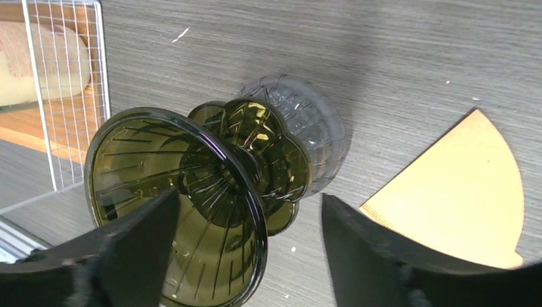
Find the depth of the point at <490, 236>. 259mm.
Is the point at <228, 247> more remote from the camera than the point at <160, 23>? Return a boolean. False
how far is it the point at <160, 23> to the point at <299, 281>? 301mm.
